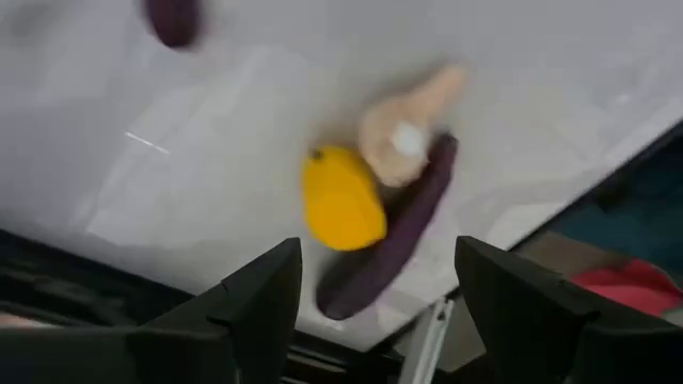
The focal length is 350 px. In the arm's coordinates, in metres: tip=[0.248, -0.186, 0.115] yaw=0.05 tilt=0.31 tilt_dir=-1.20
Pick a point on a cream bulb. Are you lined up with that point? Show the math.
Cream bulb: pixel (403, 133)
Where the gripper would land: (342, 111)
Error right in the picture ~ 0.027 m
Error up in the picture ~ 0.003 m
Picture right, in the arm's axes = (cos(yaw), sin(yaw)) = (cos(0.05), sin(0.05)) = (0.999, 0.050)
Picture up, in the arm's axes = (-sin(yaw), cos(yaw)) = (-0.050, 0.999)
Move = error right * picture right + error up * picture up = 0.027 * (0.999, 0.050) + 0.003 * (-0.050, 0.999) = (0.027, 0.004) m
New position = tip + move = (0.248, -0.186) + (0.027, 0.004) = (0.275, -0.182) m
Length of the move = sqrt(0.027**2 + 0.004**2) = 0.027 m
Lined up (within 0.02 m)? 0.027 >= 0.02, so no
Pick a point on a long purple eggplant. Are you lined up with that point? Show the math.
Long purple eggplant: pixel (391, 237)
Where the gripper would land: (342, 111)
Error right in the picture ~ 0.027 m
Error up in the picture ~ -0.072 m
Picture right, in the arm's axes = (cos(yaw), sin(yaw)) = (cos(0.05), sin(0.05)) = (0.999, 0.050)
Picture up, in the arm's axes = (-sin(yaw), cos(yaw)) = (-0.050, 0.999)
Move = error right * picture right + error up * picture up = 0.027 * (0.999, 0.050) + (-0.072) * (-0.050, 0.999) = (0.031, -0.071) m
New position = tip + move = (0.248, -0.186) + (0.031, -0.071) = (0.279, -0.257) m
Length of the move = sqrt(0.031**2 + (-0.071)**2) = 0.077 m
Lined up (within 0.02 m)? 0.077 >= 0.02, so no
